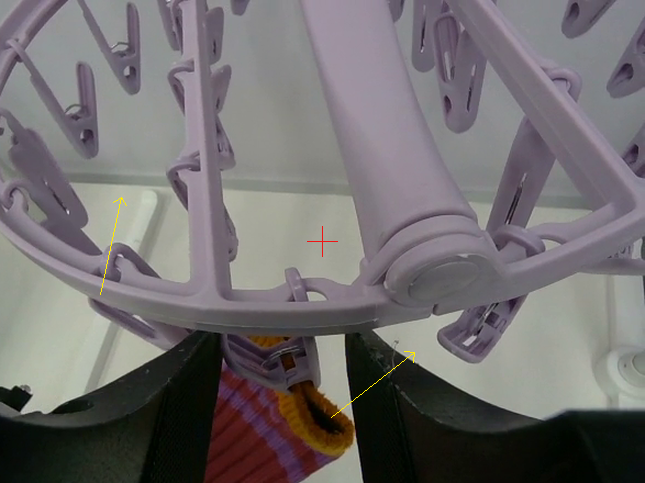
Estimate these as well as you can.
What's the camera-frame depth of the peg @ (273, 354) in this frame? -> Around 14.1 centimeters
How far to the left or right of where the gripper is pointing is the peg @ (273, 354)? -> 0.3 centimeters left
